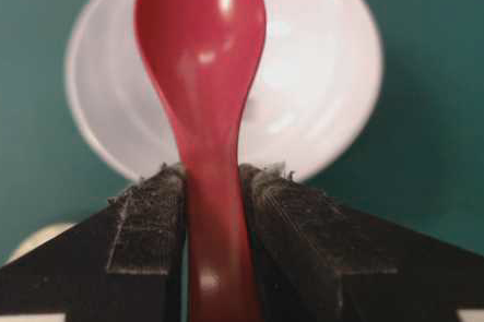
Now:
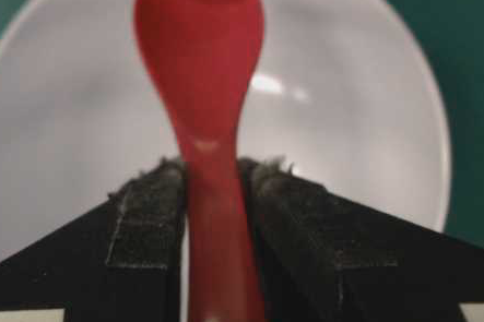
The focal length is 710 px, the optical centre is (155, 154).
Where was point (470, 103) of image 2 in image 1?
[405, 68]
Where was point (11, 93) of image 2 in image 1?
[90, 27]
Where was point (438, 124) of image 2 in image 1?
[369, 38]
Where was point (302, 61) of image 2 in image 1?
[284, 28]
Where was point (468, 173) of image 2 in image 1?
[405, 112]
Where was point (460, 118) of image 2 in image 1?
[398, 77]
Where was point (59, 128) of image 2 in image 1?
[118, 63]
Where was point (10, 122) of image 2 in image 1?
[89, 45]
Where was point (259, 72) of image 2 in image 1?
hidden
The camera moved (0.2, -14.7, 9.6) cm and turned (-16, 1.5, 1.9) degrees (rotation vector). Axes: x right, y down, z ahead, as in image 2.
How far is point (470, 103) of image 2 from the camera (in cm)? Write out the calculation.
Same point in image 1: (405, 68)
Lens distortion: small
With the camera's turn undone = (405, 68) rotated by (16, -1.5, -1.9) degrees = (396, -153)
Shift in y = -153 - 103 = -256 px
Pixels from centre = -153 - 154 = -307 px
Depth = (focal length × move down - pixels from centre × move ahead) / shift = (710 × (-14.7) - (-307) × 9.6) / (-256) = (-10437 - (-2947.2)) / (-256) = -7489.8 / (-256) = 29.3 cm
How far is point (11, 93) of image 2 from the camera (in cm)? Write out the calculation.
Same point in image 1: (90, 27)
Lens distortion: small
With the camera's turn undone = (90, 27) rotated by (16, -1.5, -1.9) degrees = (56, -192)
Shift in y = -192 - 93 = -285 px
Pixels from centre = -192 - 154 = -346 px
Depth = (focal length × move down - pixels from centre × move ahead) / shift = (710 × (-14.7) - (-346) × 9.6) / (-285) = (-10437 - (-3321.6)) / (-285) = -7115.4 / (-285) = 25.0 cm
